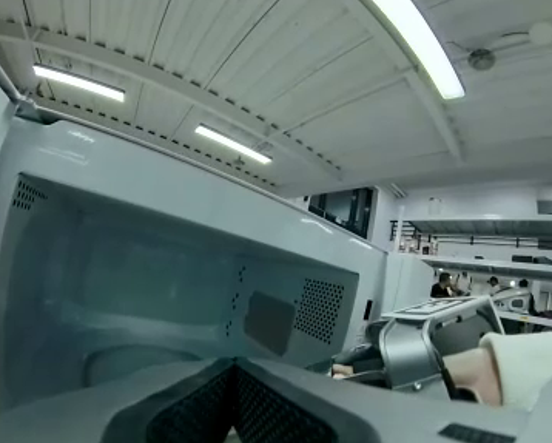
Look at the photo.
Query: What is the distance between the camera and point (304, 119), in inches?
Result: It's 124.1 inches away.
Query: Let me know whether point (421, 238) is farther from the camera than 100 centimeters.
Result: Yes.
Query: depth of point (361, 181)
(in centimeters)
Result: It's roughly 413.4 centimeters from the lens.
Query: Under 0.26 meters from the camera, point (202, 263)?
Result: No.
